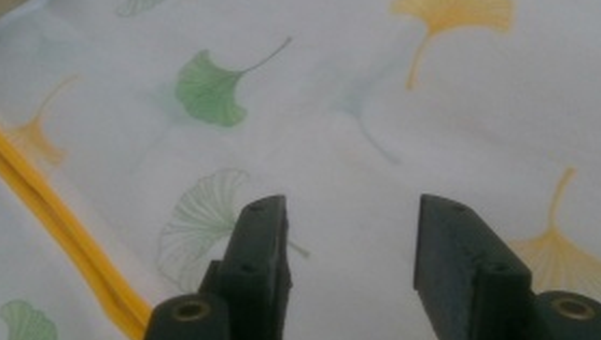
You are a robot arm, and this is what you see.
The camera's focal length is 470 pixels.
What's the camera depth reading for the cloth seen at (502, 106), in meters? Just the number.
0.180

From the camera's point of view, how much farther is the spot at pixel (151, 44) than the spot at pixel (210, 190), in meters? Just the number.
0.057

Say the depth of the spot at pixel (22, 3). [meters] Just the number.
0.301

Between the spot at pixel (9, 7) and the spot at pixel (485, 39), which is nearer the lens?
spot at pixel (485, 39)

